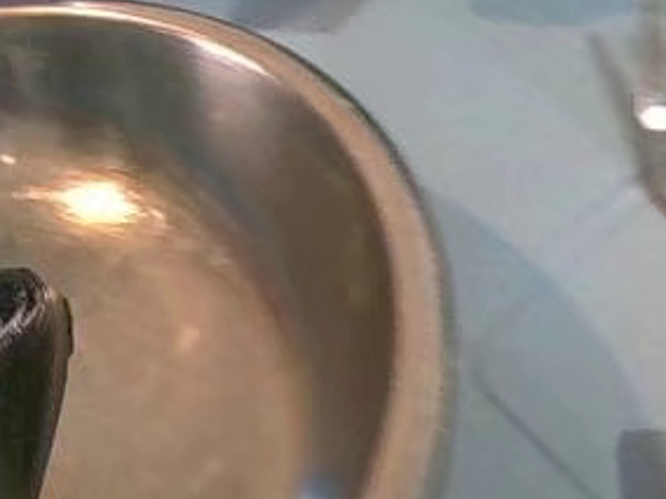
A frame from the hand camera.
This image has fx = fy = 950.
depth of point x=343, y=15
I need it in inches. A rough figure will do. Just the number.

8

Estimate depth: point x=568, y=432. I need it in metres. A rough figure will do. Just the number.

0.12

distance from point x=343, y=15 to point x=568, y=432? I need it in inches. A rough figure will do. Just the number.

5

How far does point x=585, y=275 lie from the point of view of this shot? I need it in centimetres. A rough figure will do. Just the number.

14

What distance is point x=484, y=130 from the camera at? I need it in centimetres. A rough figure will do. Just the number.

17

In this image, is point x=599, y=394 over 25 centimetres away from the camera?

no

